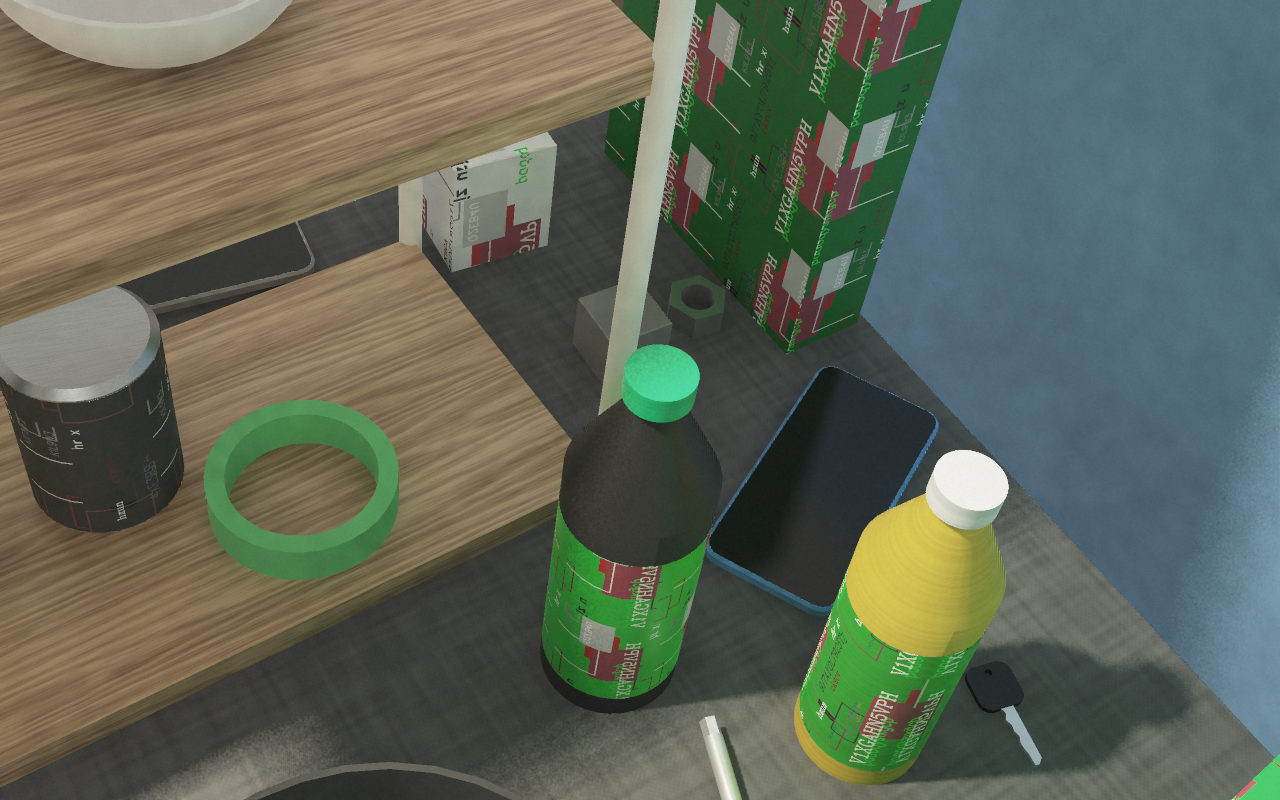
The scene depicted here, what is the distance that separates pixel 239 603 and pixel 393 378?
0.161 m

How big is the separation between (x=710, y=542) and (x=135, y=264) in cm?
38.0

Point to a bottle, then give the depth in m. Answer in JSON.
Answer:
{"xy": [630, 539], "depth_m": 0.648}

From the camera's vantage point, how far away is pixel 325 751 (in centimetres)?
73.1

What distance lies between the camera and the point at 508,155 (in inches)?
34.98

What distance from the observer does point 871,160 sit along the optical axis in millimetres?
826

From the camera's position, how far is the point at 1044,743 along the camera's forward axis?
0.778 metres

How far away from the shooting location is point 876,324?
4.481ft

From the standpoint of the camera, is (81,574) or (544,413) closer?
(81,574)

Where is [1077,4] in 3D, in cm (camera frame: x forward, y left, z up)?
(103.6, -29.0, 26.3)

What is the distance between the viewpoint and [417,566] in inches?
30.83

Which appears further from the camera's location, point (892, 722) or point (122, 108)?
point (892, 722)

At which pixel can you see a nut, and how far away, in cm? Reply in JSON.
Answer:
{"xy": [698, 296], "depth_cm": 93.9}

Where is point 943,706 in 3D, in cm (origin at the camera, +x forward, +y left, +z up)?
(71.4, -13.9, -14.0)

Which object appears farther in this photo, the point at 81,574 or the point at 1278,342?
the point at 1278,342

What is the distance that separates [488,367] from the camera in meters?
0.872

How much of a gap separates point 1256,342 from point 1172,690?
0.304 meters

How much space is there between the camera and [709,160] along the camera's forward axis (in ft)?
3.008

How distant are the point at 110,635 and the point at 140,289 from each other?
0.234 meters
